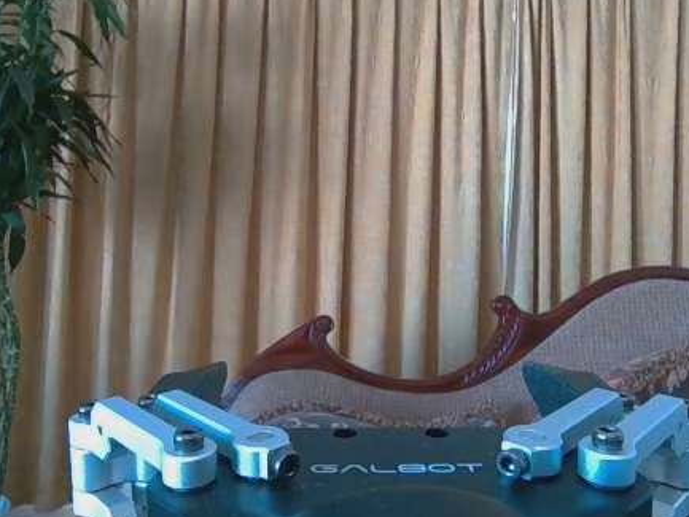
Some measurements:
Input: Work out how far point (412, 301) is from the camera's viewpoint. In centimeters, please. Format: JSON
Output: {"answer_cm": 247.7}
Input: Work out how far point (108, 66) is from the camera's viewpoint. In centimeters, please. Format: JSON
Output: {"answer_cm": 242.5}
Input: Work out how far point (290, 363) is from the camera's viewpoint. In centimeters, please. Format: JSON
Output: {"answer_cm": 190.6}
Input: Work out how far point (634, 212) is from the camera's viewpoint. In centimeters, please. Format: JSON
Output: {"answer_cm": 253.8}
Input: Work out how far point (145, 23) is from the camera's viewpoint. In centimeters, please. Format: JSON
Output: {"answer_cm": 245.2}
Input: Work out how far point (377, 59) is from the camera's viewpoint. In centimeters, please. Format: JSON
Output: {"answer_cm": 247.4}
